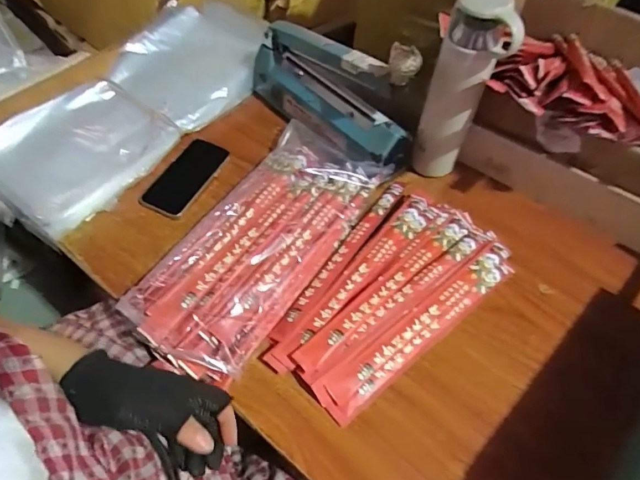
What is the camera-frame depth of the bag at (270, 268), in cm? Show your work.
Edges: (328, 144), (159, 360)
Real span across the line of sight: about 35.8 cm
Apparent span = sqrt((328 - 159)^2 + (360 - 144)^2) = 274 px
Focal length: about 420 px
Depth = focal length * real span / apparent span = 420 * 35.8 / 274 = 54.9 cm
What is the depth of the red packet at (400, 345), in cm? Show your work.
Edges: (325, 409), (504, 246)
Real span across the line of sight: about 29.1 cm
Apparent span = sqrt((504 - 325)^2 + (409 - 246)^2) = 242 px
Depth = focal length * real span / apparent span = 420 * 29.1 / 242 = 50.5 cm
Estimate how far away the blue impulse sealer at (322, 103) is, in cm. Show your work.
Edges: (254, 63), (410, 137)
Real span across the line of sight: about 26.2 cm
Apparent span = sqrt((410 - 254)^2 + (137 - 63)^2) = 173 px
Depth = focal length * real span / apparent span = 420 * 26.2 / 173 = 63.6 cm
